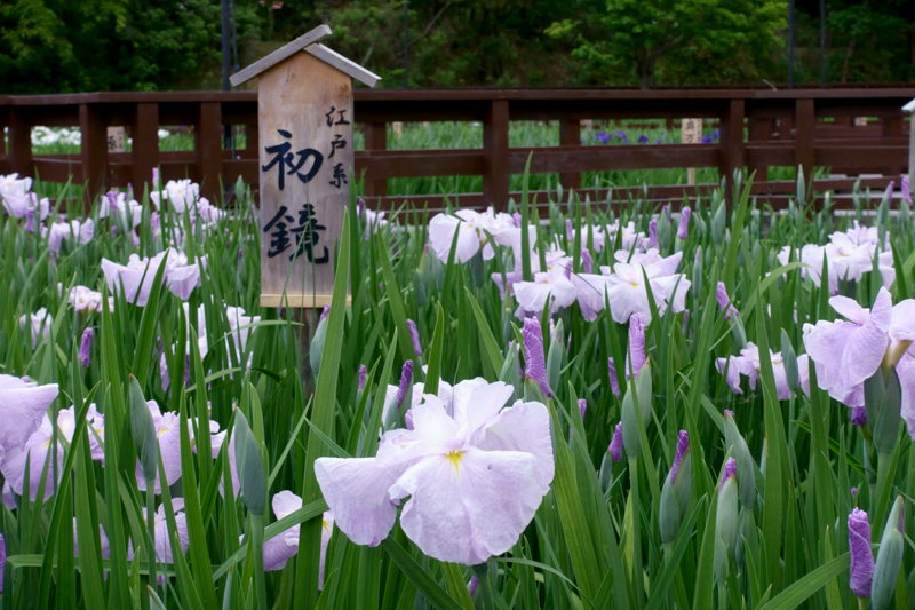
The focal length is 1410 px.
<question>For a two-finger grasp, how wide is the wooden plank at pixel (x=310, y=174) (cm)?</question>
<answer>Best guess: 13.7 cm.</answer>
<question>What width must the gripper clear to close on the purple flower bud at pixel (x=860, y=554) (cm)?</question>
<answer>The purple flower bud at pixel (x=860, y=554): about 1.6 cm.</answer>
<question>Quick check: width of the pale lavender iris flower at pixel (x=450, y=478) (cm)?</question>
<answer>Probably around 15.4 cm.</answer>
<question>What's the grasp width for the iris flower bud at pixel (x=726, y=521) (cm)?</question>
<answer>Somewhere near 1.8 cm.</answer>
<question>Work out how far the purple flower bud at pixel (x=860, y=554) is from the wooden plank at pixel (x=310, y=174). Report lengths in cm.</question>
<answer>roughly 126.9 cm</answer>
<question>In the real world, how long is the iris flower bud at pixel (x=726, y=521) (cm)?</question>
<answer>Somewhere around 9.7 cm.</answer>
<question>Which is nearer to us in this shot, the wooden plank at pixel (x=310, y=174) or the iris flower bud at pixel (x=726, y=521)?</question>
<answer>The iris flower bud is closest.</answer>
<question>Between the iris flower bud at pixel (x=726, y=521) and the pale lavender iris flower at pixel (x=450, y=478), how far is it (cm)?</question>
<answer>Around 26.3 cm.</answer>
